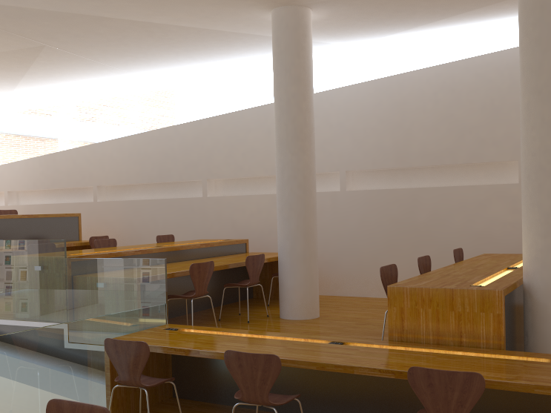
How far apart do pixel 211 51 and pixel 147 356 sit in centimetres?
549

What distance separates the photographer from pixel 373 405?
4.53 metres

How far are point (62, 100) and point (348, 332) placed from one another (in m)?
7.38

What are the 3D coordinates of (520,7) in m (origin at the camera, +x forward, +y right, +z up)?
(4.61, 1.68, 1.37)

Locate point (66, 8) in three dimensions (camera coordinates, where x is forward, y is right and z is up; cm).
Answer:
(721, -229, 217)

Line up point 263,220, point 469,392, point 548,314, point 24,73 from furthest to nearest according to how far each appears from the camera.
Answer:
point 24,73, point 263,220, point 548,314, point 469,392

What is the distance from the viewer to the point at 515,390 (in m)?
3.39

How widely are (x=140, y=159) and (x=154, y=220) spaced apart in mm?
988

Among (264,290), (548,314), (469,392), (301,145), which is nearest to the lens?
(469,392)

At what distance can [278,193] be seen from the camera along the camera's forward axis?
6.98m

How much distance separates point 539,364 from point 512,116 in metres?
4.48

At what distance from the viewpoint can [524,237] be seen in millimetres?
4609

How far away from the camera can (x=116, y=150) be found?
1052 centimetres

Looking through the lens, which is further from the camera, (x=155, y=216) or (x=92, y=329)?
(x=155, y=216)

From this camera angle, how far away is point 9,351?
4190 millimetres

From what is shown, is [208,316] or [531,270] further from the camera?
[208,316]

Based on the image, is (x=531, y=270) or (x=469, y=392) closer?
(x=469, y=392)

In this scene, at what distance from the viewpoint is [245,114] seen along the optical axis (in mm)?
9346

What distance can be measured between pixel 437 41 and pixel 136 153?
4833 millimetres

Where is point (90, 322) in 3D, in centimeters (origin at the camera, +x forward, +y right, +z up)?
(476, -136, -85)

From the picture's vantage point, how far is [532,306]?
14.9 ft

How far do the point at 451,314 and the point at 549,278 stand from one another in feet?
2.36

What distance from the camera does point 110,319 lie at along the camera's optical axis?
4.92 m
